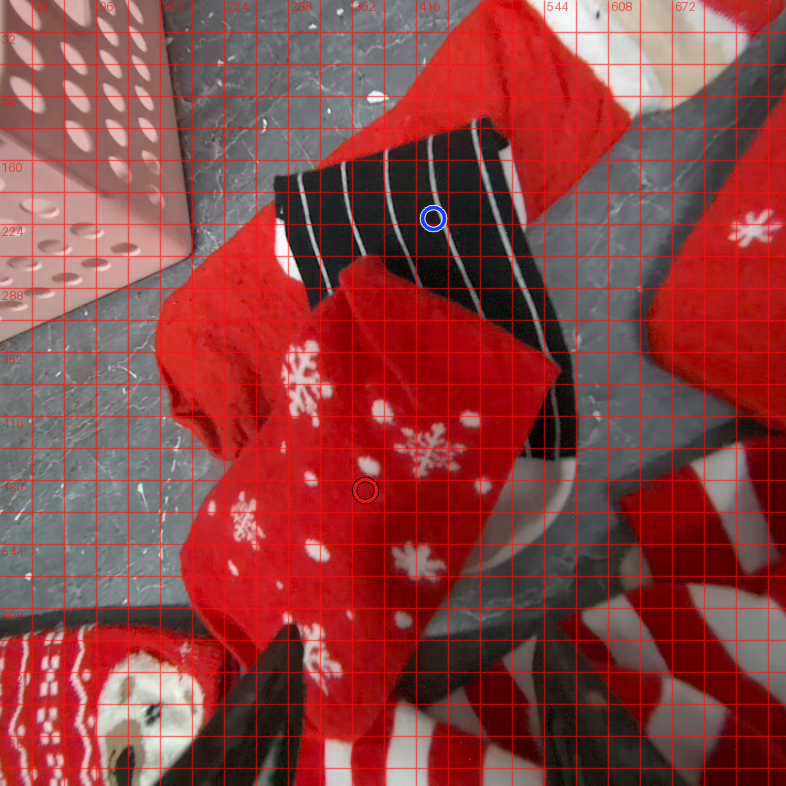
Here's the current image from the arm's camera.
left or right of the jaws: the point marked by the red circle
Left.

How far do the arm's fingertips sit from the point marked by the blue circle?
Roughly 10.8 cm.

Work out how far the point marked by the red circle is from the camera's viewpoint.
The camera is 11.1 cm from the point marked by the red circle.

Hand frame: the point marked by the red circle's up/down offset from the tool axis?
Should be 1.8 cm up.

